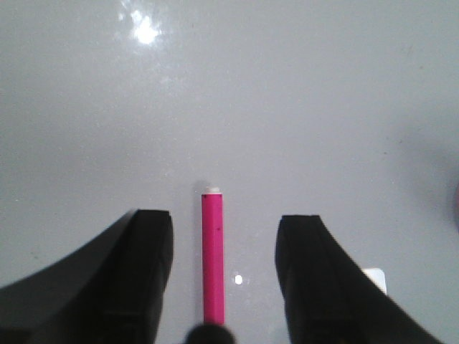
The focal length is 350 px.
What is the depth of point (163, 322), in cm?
26.2
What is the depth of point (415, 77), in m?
0.302
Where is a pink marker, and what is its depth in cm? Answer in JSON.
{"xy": [212, 200], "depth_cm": 26.0}
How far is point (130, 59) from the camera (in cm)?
28.4
